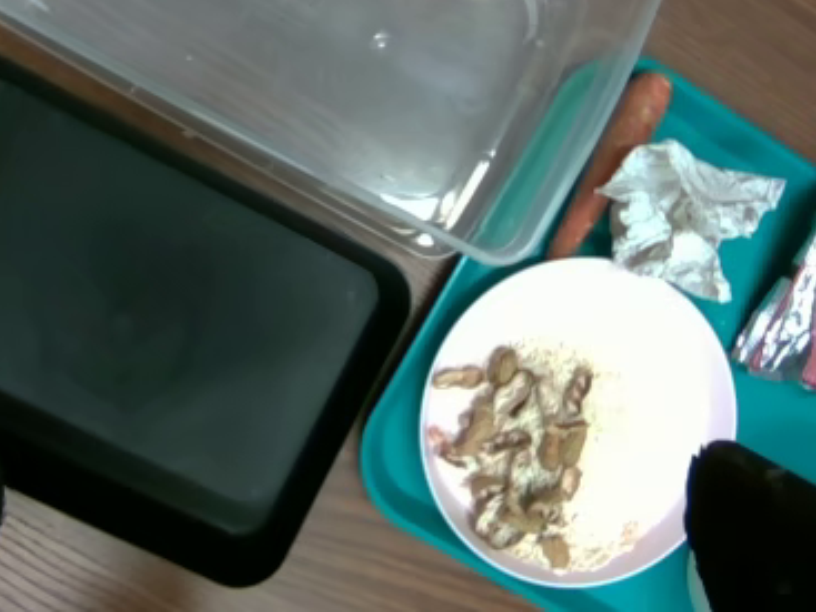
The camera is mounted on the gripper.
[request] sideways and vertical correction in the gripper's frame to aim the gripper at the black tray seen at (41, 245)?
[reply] 0.163m to the left and 0.114m down
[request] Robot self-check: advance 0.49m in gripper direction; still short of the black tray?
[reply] nope
